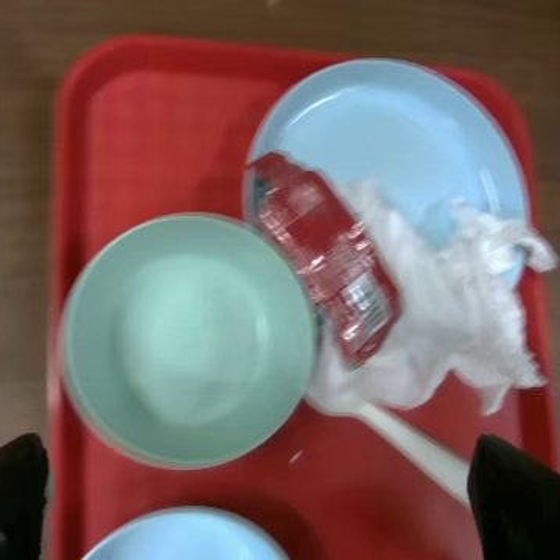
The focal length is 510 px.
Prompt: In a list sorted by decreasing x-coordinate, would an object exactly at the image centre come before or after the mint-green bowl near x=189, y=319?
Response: before

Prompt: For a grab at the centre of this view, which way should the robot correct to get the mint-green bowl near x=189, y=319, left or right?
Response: left

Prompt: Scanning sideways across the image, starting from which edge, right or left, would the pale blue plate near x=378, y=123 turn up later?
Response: left

